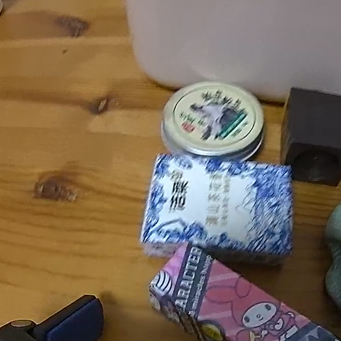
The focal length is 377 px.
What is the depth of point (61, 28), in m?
0.266
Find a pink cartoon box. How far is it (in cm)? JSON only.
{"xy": [256, 322], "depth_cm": 13.4}
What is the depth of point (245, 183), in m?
0.168
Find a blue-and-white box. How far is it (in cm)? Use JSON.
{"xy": [218, 206], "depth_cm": 16.1}
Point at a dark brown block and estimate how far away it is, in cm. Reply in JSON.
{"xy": [318, 136], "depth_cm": 17.4}
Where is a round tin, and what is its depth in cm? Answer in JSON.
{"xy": [212, 120], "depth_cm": 18.9}
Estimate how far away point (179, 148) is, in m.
0.183
